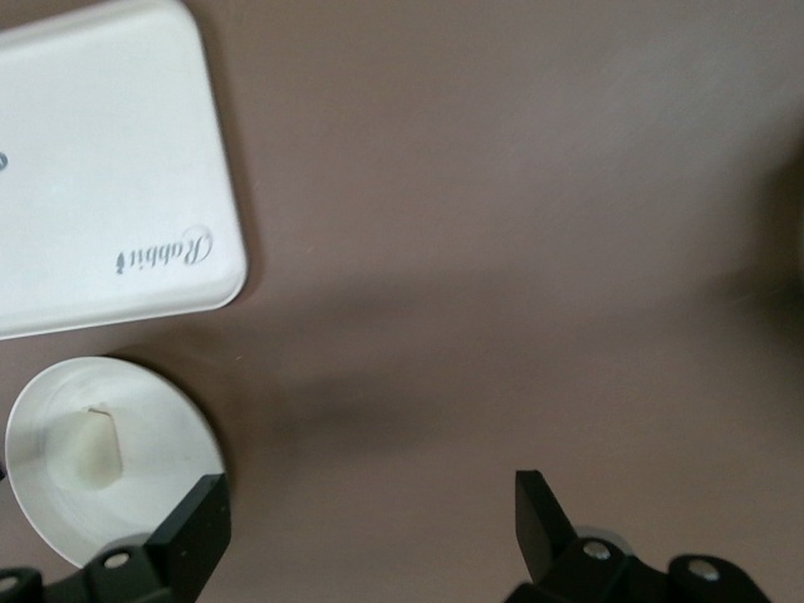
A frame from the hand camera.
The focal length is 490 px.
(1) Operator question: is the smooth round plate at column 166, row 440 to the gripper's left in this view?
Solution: yes
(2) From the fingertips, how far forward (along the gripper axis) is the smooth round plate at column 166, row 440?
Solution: 218 mm
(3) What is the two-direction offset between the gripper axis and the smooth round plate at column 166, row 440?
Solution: left 179 mm and down 76 mm
